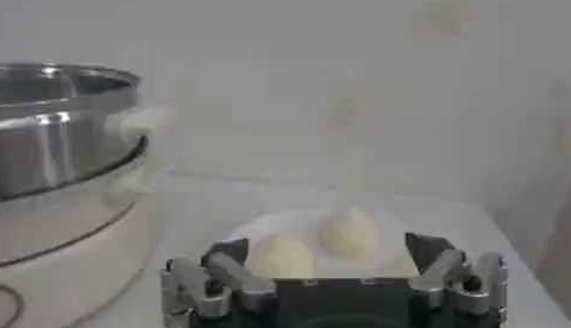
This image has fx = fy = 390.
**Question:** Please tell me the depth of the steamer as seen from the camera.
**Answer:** 312 mm

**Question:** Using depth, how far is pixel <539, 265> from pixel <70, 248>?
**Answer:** 799 mm

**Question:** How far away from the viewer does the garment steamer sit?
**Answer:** garment steamer not visible

